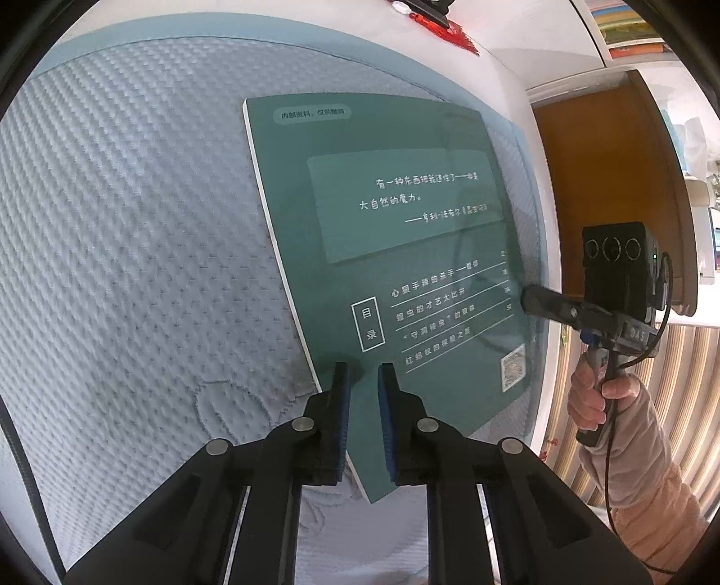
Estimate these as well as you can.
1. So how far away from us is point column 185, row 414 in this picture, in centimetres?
9.2
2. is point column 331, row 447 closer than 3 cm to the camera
nope
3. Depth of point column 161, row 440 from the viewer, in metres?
0.085
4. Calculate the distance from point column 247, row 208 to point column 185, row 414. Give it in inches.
3.6
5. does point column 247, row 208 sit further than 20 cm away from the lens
nope
